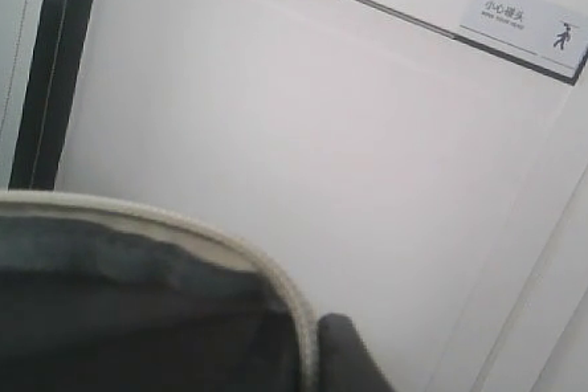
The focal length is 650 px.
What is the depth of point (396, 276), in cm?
85.0
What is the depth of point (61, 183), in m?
1.00
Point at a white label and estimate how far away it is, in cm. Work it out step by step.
Pixel: (546, 35)
Edge pixels: (468, 4), (586, 50)
Size in pixels = √((586 − 468)² + (50 − 4)²) = 127 px
Physical size ≈ 13.5 cm
Distance from the camera = focal length × physical size / size in pixels = 650 × 13.5 / 127 = 69.1 cm
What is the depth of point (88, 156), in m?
0.97
